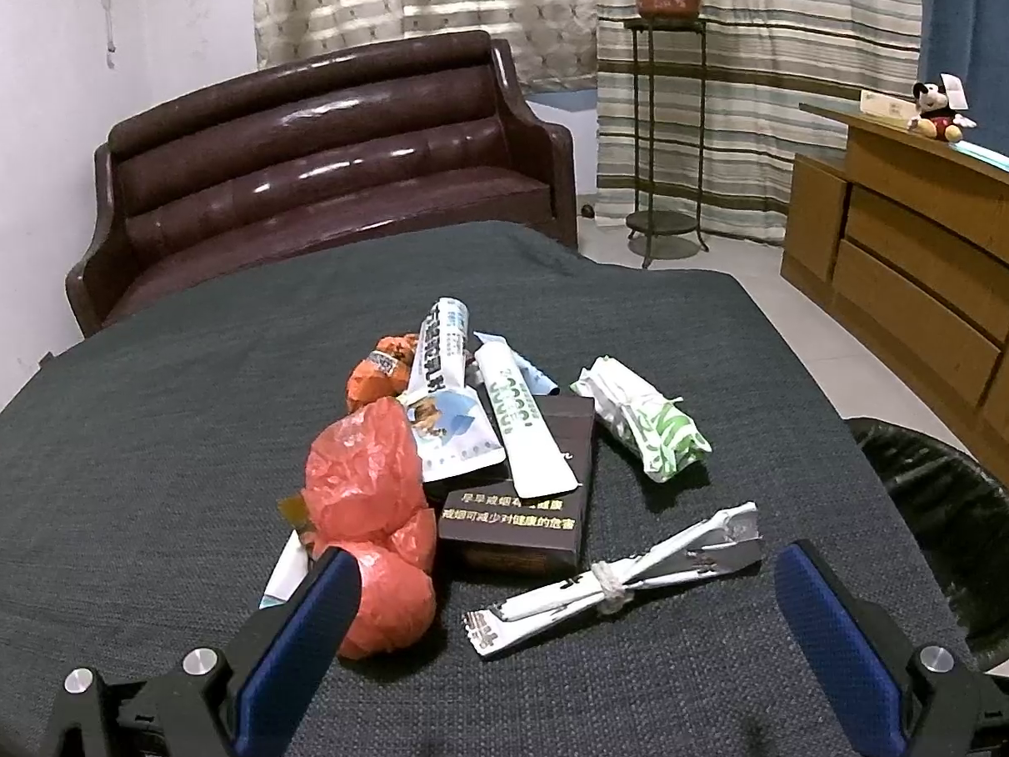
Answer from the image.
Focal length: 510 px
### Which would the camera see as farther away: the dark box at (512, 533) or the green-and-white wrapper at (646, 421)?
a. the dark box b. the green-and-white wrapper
b.

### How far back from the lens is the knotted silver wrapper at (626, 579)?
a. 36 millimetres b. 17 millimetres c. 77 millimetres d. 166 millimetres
d.

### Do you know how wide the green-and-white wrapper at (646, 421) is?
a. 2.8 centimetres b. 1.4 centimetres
a.

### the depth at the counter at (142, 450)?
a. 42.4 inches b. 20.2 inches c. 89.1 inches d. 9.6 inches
d.

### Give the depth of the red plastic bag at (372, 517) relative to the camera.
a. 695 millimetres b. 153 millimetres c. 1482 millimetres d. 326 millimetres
b.

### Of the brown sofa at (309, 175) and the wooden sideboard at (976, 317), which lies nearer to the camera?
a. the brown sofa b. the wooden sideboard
b.

